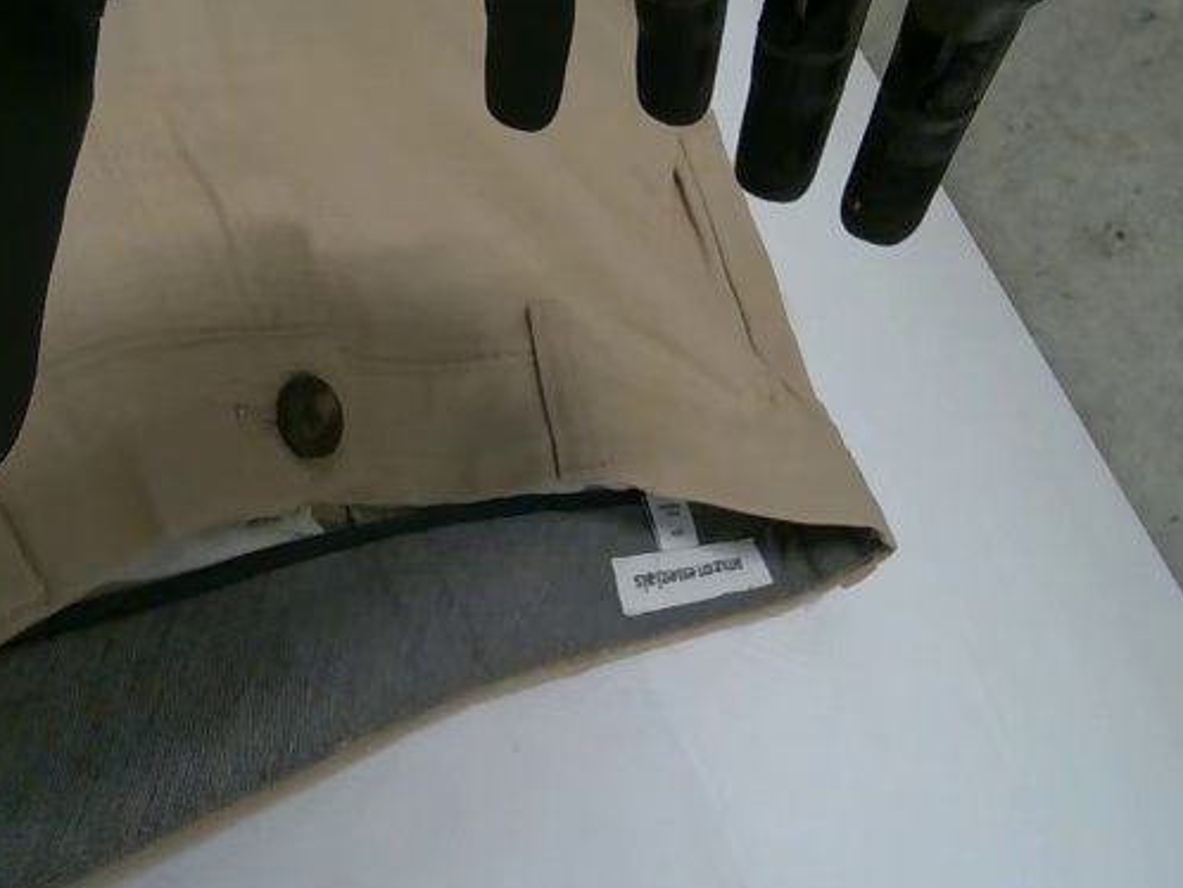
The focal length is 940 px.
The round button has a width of 0.016 metres.
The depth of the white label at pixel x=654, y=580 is 0.272 metres.
